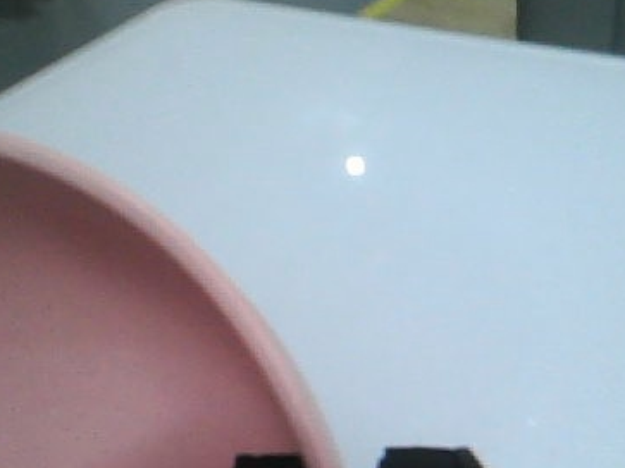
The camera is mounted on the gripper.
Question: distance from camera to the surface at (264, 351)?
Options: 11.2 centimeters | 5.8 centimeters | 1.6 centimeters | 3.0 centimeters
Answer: 11.2 centimeters

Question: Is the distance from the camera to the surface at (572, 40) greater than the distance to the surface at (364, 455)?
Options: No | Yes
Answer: Yes

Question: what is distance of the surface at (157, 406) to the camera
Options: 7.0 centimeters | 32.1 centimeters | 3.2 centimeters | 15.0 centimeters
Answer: 15.0 centimeters

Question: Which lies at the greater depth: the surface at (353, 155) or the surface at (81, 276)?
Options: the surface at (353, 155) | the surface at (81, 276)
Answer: the surface at (353, 155)

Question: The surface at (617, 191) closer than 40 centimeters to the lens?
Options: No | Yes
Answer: No

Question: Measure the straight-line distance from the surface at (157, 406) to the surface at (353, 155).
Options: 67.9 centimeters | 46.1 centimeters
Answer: 46.1 centimeters

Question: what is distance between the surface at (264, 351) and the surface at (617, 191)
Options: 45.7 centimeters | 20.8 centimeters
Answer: 45.7 centimeters

